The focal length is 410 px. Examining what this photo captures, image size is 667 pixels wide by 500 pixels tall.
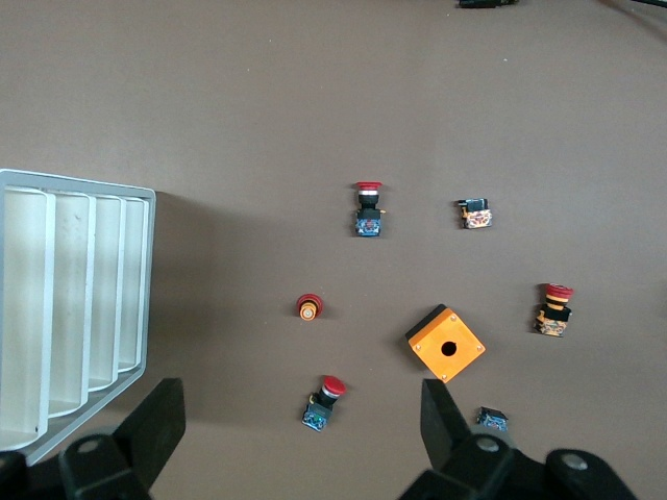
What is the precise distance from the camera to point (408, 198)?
23.72 inches

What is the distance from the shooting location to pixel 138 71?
58.3 centimetres

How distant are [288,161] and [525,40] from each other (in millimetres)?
387

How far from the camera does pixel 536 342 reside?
2.050 feet

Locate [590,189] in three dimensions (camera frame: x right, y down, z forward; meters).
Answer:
(0.381, -0.098, 0.602)

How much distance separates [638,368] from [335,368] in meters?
0.477

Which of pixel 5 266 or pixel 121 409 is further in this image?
pixel 121 409

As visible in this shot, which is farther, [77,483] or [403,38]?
[403,38]

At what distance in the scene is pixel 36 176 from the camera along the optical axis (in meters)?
0.365

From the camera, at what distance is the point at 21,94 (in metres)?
0.586

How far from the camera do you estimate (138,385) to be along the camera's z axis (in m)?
0.631

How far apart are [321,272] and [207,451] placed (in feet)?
1.124

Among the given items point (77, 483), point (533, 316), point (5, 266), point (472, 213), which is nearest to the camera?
point (77, 483)

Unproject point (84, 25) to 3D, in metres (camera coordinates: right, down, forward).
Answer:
(-0.362, -0.330, 0.576)

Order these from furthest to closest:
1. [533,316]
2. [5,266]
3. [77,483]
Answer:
[533,316] → [5,266] → [77,483]

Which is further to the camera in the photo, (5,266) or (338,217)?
(338,217)

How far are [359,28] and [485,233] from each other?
0.353m

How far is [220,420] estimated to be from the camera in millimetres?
636

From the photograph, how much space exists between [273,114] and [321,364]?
38.4 centimetres

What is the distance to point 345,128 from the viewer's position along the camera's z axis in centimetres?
59.2

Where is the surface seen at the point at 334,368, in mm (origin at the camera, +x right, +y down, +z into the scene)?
(-4, 177, 628)

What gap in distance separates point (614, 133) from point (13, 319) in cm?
80.0

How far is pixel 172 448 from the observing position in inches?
5.61
